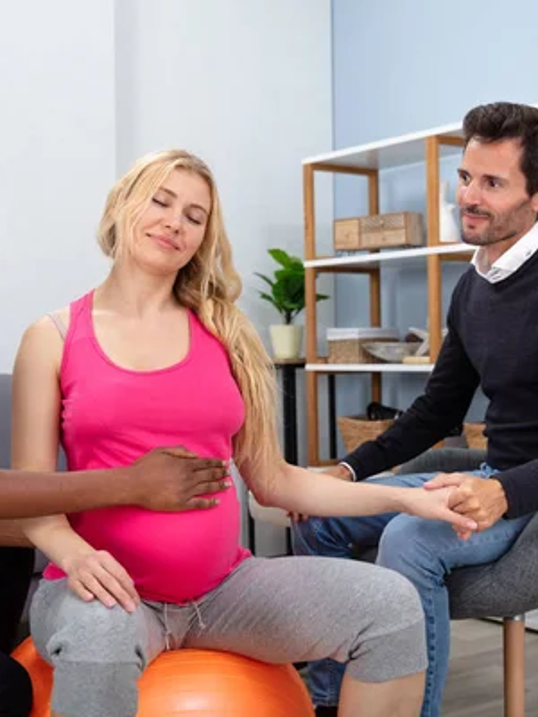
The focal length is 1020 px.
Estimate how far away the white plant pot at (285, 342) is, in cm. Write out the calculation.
Endpoints: (285, 324), (285, 359)
Physical size ≈ 14.0 cm
Apparent size = 359 - 324 = 35 px
Depth = focal length × physical size / apparent size = 1020 × 14.0 / 35 = 408.0 cm
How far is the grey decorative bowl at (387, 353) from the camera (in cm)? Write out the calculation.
Endpoints: (361, 345), (420, 345)
Physical size ≈ 20.6 cm
Apparent size = 420 - 361 = 59 px
Depth = focal length × physical size / apparent size = 1020 × 20.6 / 59 = 356.1 cm
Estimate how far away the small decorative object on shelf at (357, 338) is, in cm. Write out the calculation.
Endpoints: (325, 340), (398, 339)
Physical size ≈ 26.7 cm
Apparent size = √((398 - 325)² + (340 - 339)²) = 73 px
Depth = focal length × physical size / apparent size = 1020 × 26.7 / 73 = 373.1 cm
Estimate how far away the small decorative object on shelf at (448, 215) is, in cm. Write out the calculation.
Endpoints: (448, 180), (449, 242)
Physical size ≈ 20.9 cm
Apparent size = √((449 - 448)² + (242 - 180)²) = 62 px
Depth = focal length × physical size / apparent size = 1020 × 20.9 / 62 = 343.8 cm
